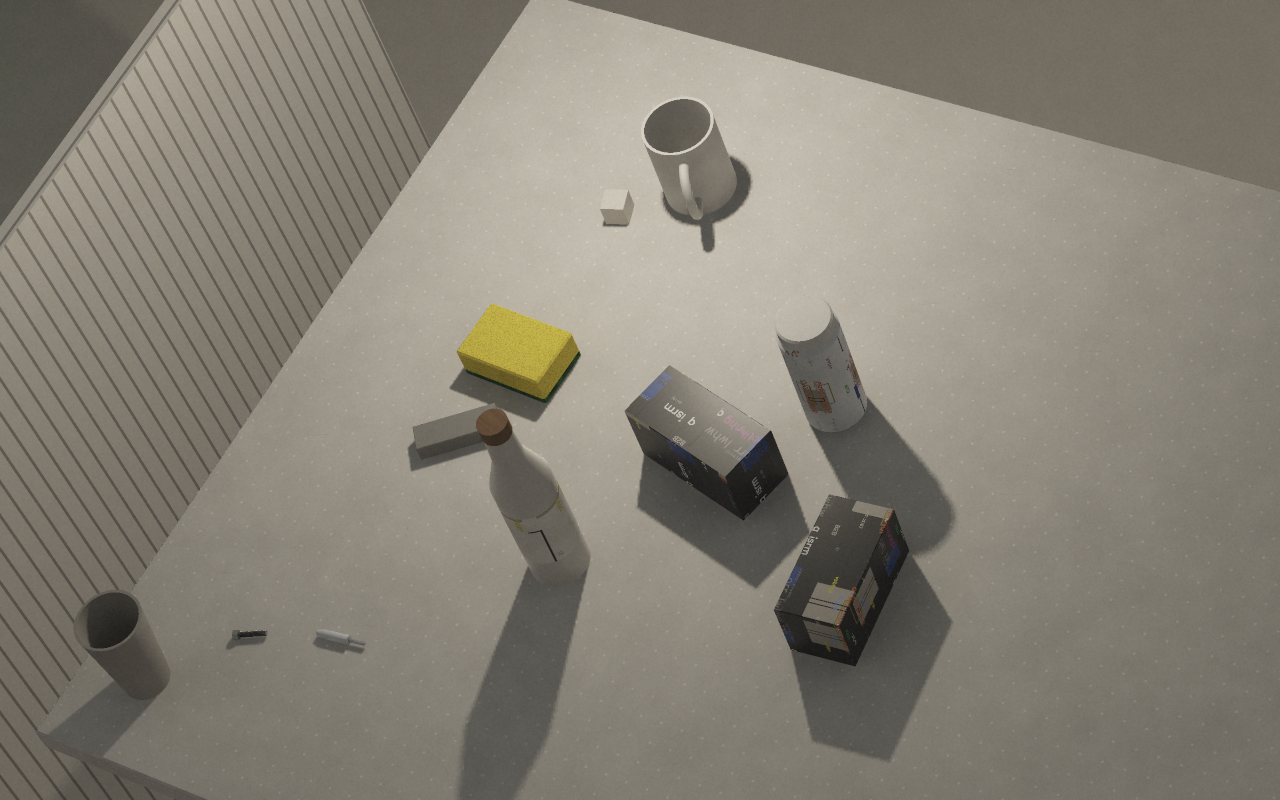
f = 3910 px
closer one? the spot at pixel (1065,2) / the bolt at (239,634)
The bolt at (239,634)
Camera-to-spot at pixel (967,508) range? No need to be exact.
Approx. 3.6 m
How far from the camera would you say the cup at (123,643) is? No need to be exact.
Approx. 3.7 m
Find the distance between the cup at (123,643) and the block at (448,433). No need to be exact.
Approx. 0.4 m
How far back from the lens is the block at (448,433)? No need to be exact.
Approx. 3.8 m
What's the z-distance of the jar at (820,364) from the camera? No need to be exact.
Approx. 3.6 m
In three-dimensional space, how far apart are the bolt at (239,634) and the spot at pixel (1194,561)? No need to be exact.
Approx. 0.9 m
Determine whether the spot at pixel (727,461) is positioned at a distance of less than 8 m from the camera.
Yep
